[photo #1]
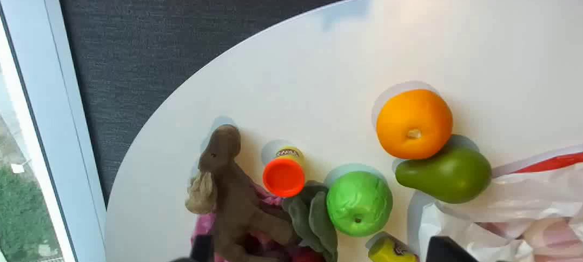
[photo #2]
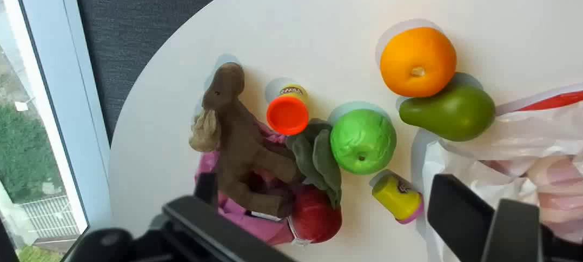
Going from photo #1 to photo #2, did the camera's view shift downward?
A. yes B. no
A. yes
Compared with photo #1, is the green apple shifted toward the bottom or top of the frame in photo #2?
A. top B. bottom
A. top
